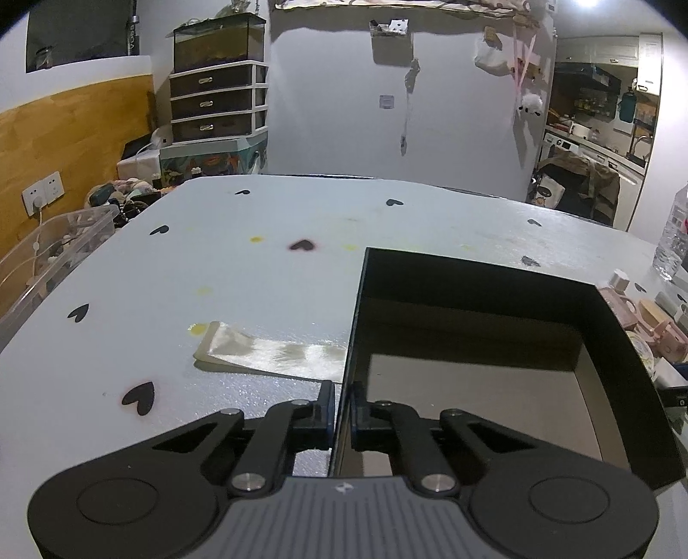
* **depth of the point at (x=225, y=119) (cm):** 97.5
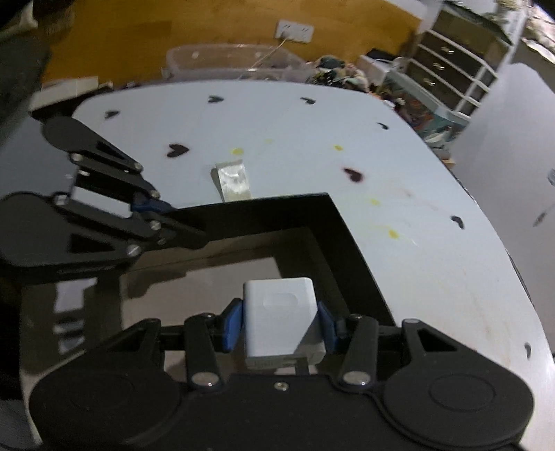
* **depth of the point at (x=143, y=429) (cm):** 3.5
